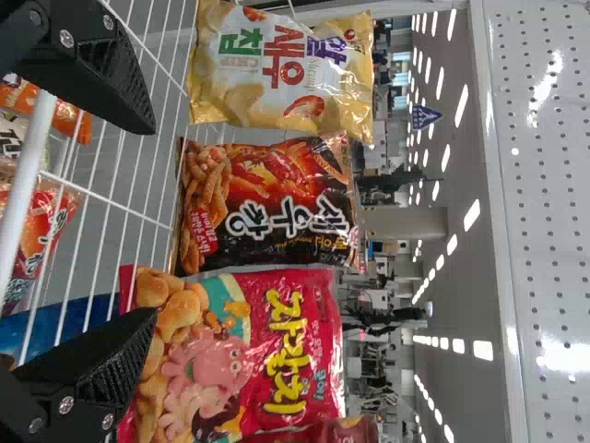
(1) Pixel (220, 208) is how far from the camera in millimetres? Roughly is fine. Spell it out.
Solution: three hundred ninety-two millimetres
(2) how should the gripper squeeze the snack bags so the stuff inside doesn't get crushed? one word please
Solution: gently
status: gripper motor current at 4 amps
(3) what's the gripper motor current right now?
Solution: 4 amps
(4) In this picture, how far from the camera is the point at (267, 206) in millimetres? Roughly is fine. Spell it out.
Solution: three hundred ninety-four millimetres
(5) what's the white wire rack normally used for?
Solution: it's used for holding and displaying items like bags of snacks.
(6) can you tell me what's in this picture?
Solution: a sideways view of bright snack bags with korean writing by a white wire rack, with black gripper fingers at the left and a big room with rows of ceiling lights behind.
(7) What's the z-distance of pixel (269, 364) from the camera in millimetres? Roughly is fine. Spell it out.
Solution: three hundred fifty-three millimetres
